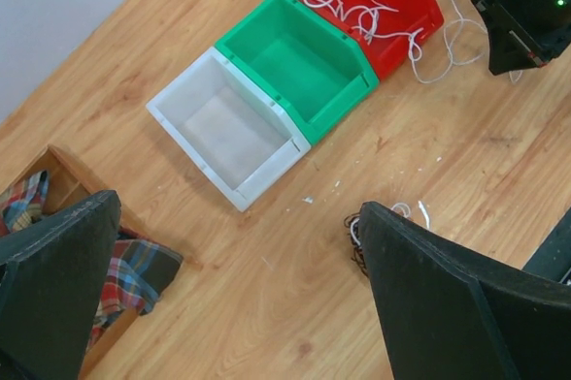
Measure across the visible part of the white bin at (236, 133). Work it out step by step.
Actual span ≈ 18.6 cm
Edge pixels: (181, 74), (278, 179)
Span in the image = sqrt((278 - 181)^2 + (179 - 74)^2) = 143 px
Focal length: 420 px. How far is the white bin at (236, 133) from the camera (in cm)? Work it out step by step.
Distance = focal length * actual span / span in the image = 420 * 18.6 / 143 = 54.6 cm
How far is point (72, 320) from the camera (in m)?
0.110
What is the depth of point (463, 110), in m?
0.524
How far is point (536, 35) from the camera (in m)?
0.400
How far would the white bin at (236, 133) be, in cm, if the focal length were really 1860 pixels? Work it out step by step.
Distance = focal length * actual span / span in the image = 1860 * 18.6 / 143 = 241.9 cm
